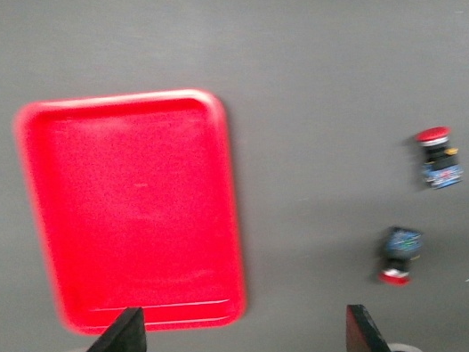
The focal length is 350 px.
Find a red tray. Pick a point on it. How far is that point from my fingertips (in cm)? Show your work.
Where the fingertips would meet: at (247, 328), depth ≈ 16.4 cm
Red tray: at (128, 174), depth ≈ 47.6 cm
Ahead = object depth - fingertip depth = 47.6 - 16.4 = 31.2 cm
Right of the fingertips ≈ -18.4 cm
Down from the fingertips ≈ -9.5 cm
Straight-line distance = √(ahead² + right² + down²) = √(31.2² + (-18.4)² + (-9.5)²) = 37.4 cm
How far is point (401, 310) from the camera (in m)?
0.52
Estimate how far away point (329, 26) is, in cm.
43.6
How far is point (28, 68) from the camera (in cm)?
44.7
